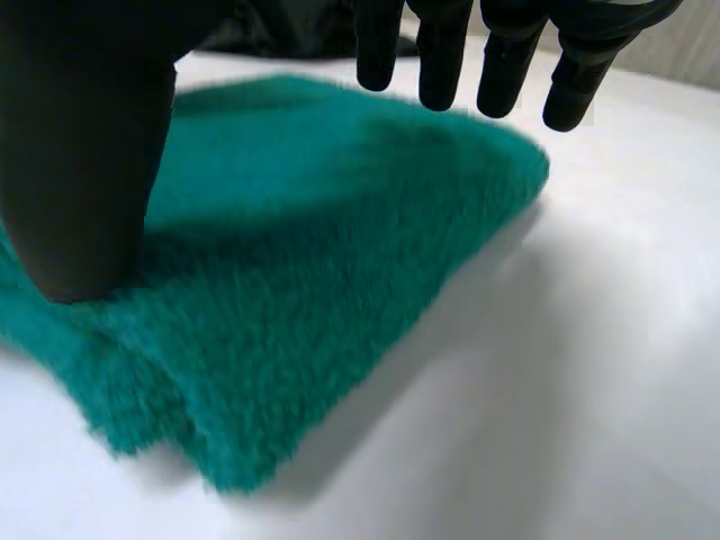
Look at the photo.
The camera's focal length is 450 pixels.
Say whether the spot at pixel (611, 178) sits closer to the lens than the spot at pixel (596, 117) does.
Yes
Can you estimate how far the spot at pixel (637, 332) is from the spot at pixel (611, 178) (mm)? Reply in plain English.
I'd say 141 mm.
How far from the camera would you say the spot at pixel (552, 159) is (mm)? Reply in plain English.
Roughly 290 mm.
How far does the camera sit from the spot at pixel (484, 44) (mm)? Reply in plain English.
Maybe 634 mm.
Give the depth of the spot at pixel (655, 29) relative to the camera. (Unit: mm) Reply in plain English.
The depth is 523 mm.
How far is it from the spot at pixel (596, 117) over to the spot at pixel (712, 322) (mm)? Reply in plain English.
My estimate is 255 mm.
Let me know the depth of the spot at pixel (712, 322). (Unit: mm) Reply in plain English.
The spot at pixel (712, 322) sits about 173 mm away.
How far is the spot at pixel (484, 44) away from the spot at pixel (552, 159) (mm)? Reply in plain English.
My estimate is 428 mm.
